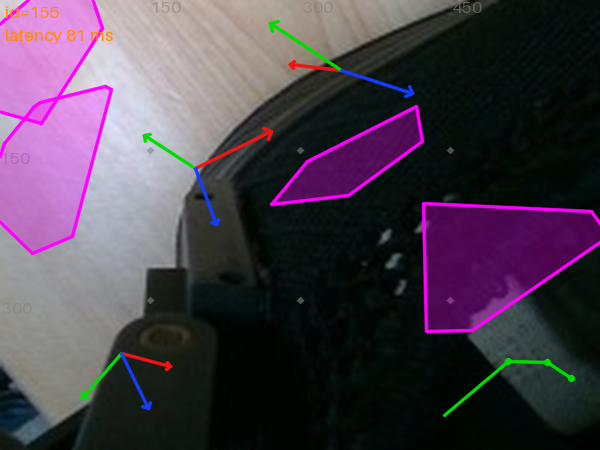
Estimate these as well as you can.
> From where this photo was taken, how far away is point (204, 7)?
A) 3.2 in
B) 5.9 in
B
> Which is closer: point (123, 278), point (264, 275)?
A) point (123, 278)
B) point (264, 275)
B
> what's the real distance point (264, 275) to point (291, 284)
0.2 in
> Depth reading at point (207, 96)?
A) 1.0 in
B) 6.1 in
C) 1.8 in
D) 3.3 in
B
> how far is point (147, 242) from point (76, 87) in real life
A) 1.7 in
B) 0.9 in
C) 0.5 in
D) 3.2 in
A
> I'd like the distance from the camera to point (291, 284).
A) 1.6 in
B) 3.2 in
B
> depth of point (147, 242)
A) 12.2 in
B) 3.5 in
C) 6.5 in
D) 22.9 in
C
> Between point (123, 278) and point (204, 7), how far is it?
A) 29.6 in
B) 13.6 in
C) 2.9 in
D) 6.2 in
C
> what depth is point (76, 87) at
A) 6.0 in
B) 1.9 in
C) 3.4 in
A
